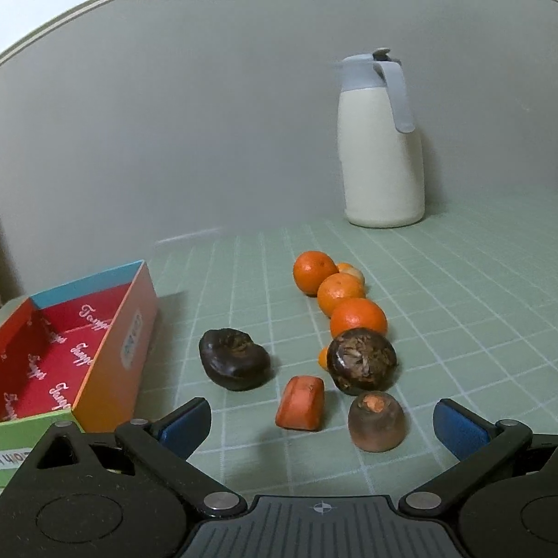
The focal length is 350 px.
Query: Exceeds 1in in width: the dark brown wrinkled fruit at (234, 362)? Yes or no?
Result: Yes
Query: Is the width of the dark brown round fruit at (375, 413) above 0.54in? Yes or no?
Result: Yes
Query: Let me know the depth of the box at (68, 354).
Result: Around 11.7in
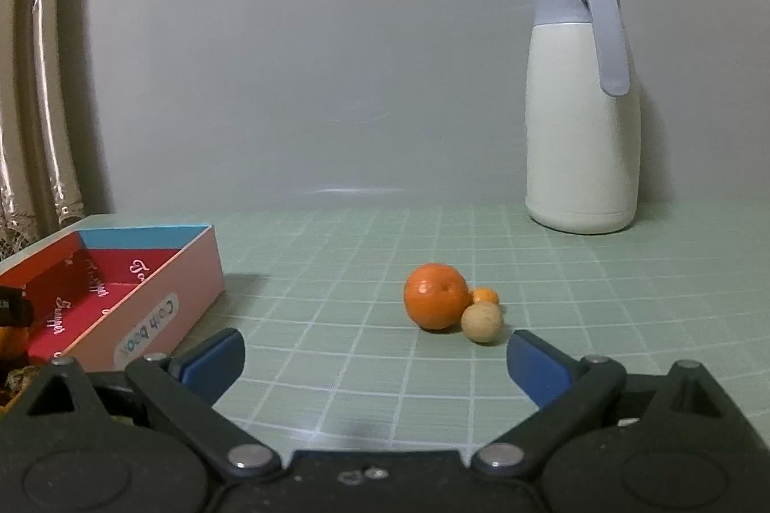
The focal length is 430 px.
Query: Is the width of the orange at (437, 295) above 1.3in? Yes or no?
Result: Yes
Query: Let me know the depth of the box at (100, 274).
Result: Around 14.7in
